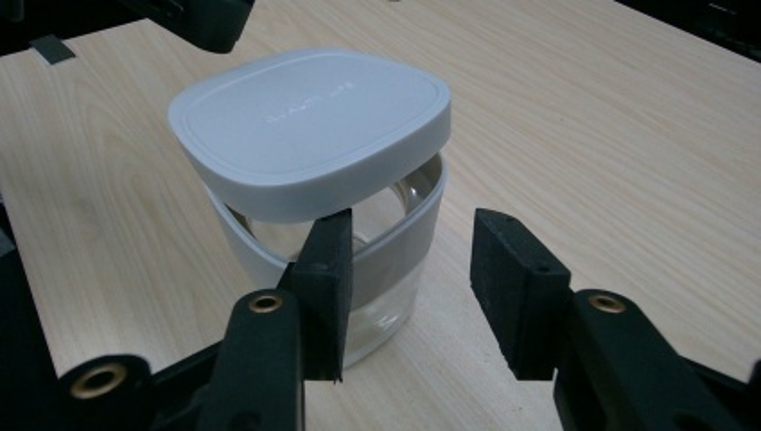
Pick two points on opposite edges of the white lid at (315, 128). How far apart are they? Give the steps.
Real span ≈ 7.9 cm
Opposite edges: (200, 172), (442, 81)
Span in the image = √((442 − 200)² + (172 − 81)²) = 259 px
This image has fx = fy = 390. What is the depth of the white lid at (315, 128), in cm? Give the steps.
Depth = focal length × real span ÷ span in the image = 390 × 7.9 ÷ 259 = 11.9 cm
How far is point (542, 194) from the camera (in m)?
0.26
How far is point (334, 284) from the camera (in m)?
0.07
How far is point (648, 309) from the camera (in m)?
0.22
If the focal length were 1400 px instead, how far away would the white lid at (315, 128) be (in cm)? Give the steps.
Depth = focal length × real span ÷ span in the image = 1400 × 7.9 ÷ 259 = 42.7 cm
